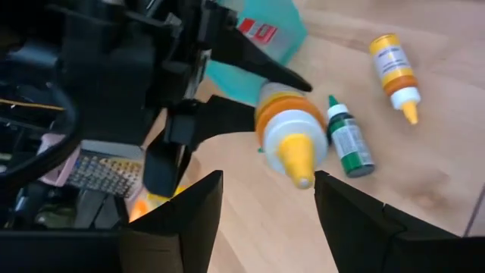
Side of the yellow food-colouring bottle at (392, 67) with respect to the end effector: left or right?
right
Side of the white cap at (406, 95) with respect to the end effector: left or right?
right
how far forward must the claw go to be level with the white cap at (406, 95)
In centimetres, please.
about 18 centimetres
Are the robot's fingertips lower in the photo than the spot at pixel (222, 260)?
nope
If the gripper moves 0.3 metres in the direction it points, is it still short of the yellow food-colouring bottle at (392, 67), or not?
nope
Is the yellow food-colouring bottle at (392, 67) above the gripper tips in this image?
yep
